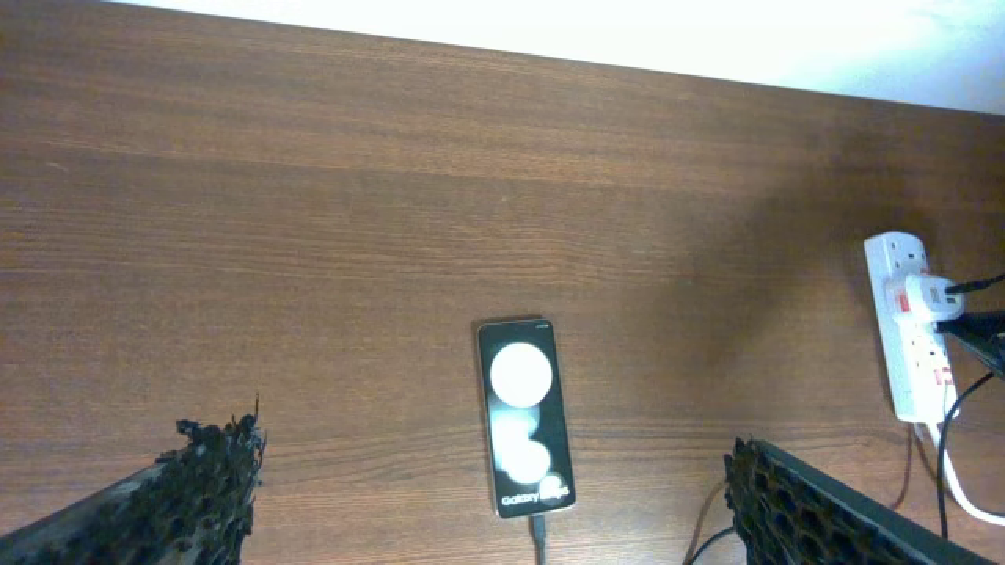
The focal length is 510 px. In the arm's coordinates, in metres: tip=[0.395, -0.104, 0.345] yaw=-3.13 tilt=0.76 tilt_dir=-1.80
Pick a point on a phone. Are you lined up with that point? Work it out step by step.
Phone: at (522, 383)
Where the gripper would land if it went straight down: (407, 434)
Gap right in the picture ≈ 0.098 m
Gap up in the picture ≈ 0.044 m
Picture right, in the arm's axes = (cos(yaw), sin(yaw)) = (cos(-3.13), sin(-3.13)) = (-1.000, -0.012)
Picture up, in the arm's axes = (-sin(yaw), cos(yaw)) = (0.012, -1.000)
Move = gap right × picture right + gap up × picture up = 0.098 × (-1.000, -0.012) + 0.044 × (0.012, -1.000) = (-0.097, -0.045) m
Goal = tip + move = (0.395, -0.104) + (-0.097, -0.045) = (0.298, -0.149) m
Length of the move = √((-0.097)² + (-0.045)²) = 0.107 m
Lined up (within 0.02 m)? 0.107 ≥ 0.02, so no
